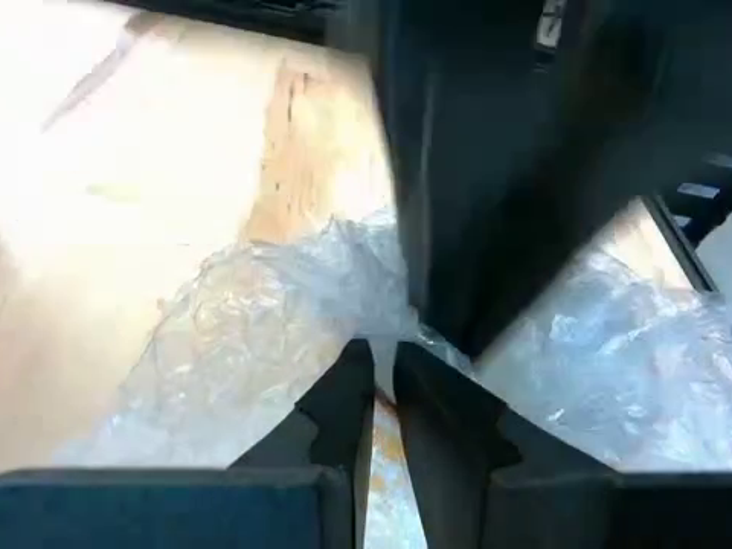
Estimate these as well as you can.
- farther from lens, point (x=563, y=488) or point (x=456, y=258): point (x=456, y=258)
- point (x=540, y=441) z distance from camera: 0.065 m
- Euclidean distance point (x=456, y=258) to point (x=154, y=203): 0.183 m
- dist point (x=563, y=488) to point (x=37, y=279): 0.220 m
